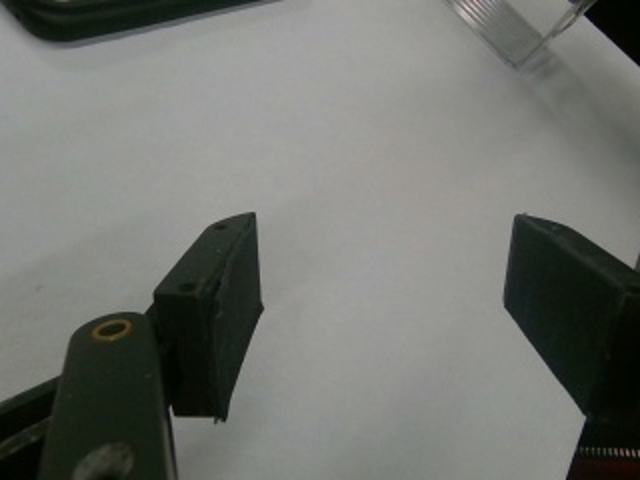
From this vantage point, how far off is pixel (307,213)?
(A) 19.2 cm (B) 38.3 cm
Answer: A
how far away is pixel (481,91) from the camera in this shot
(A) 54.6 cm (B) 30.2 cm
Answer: B
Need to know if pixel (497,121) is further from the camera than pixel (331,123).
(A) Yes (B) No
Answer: A
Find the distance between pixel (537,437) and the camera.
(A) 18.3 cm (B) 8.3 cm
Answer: A
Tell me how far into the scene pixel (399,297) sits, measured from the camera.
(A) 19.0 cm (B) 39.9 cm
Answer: A
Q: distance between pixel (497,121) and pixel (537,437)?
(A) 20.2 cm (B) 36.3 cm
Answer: A
